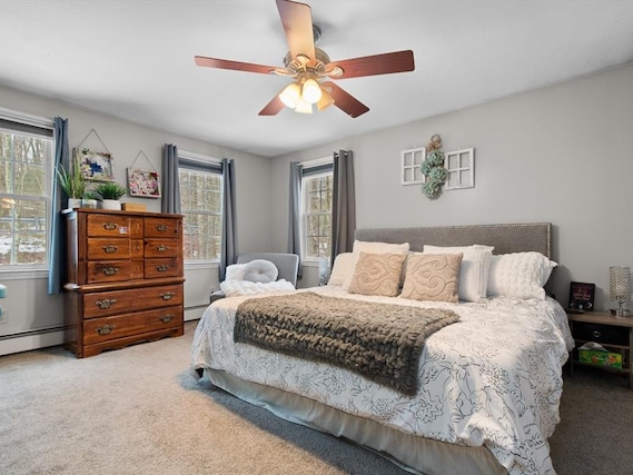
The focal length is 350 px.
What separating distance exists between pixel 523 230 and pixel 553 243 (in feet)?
0.85

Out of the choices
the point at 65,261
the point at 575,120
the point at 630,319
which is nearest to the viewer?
the point at 630,319

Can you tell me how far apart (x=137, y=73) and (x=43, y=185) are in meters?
1.60

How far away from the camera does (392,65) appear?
6.63 ft

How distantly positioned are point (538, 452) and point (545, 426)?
0.30m

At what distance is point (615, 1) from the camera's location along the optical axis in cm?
200

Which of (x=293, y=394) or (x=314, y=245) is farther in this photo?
(x=314, y=245)

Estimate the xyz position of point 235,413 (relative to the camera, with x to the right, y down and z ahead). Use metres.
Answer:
(-0.50, 1.09, 2.17)

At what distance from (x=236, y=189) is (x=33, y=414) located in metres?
3.51

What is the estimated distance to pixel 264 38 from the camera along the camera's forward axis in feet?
7.87

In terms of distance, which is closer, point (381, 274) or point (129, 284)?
point (381, 274)

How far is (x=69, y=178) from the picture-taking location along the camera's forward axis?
3.49 meters

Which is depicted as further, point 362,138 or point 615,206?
point 362,138

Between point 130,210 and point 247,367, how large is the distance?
2268mm

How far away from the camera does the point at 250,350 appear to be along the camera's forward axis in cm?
220

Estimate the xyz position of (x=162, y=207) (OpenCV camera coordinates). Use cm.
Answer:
(-187, -37, 431)

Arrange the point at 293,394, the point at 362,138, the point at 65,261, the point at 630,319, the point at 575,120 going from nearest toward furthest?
1. the point at 293,394
2. the point at 630,319
3. the point at 575,120
4. the point at 65,261
5. the point at 362,138

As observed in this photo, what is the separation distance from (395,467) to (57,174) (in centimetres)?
380

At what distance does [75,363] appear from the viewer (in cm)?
308

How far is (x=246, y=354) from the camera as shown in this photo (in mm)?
2229

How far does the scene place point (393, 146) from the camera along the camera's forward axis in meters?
4.10

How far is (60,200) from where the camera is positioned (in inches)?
137

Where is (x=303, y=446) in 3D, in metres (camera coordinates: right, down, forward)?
(-0.07, 1.08, 1.81)
